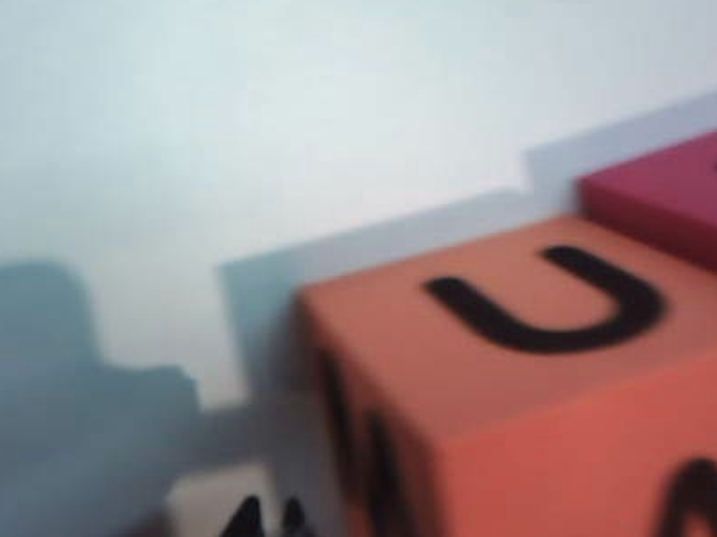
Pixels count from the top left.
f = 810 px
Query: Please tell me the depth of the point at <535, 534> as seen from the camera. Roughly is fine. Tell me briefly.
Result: Maybe 9 cm.
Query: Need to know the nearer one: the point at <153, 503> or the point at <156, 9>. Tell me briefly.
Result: The point at <156, 9>.
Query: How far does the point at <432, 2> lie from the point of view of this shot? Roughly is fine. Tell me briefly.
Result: The camera is 12 cm from the point at <432, 2>.
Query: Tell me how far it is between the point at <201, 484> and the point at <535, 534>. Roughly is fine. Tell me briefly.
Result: 6 cm or so.
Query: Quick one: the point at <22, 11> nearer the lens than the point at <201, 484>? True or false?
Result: true
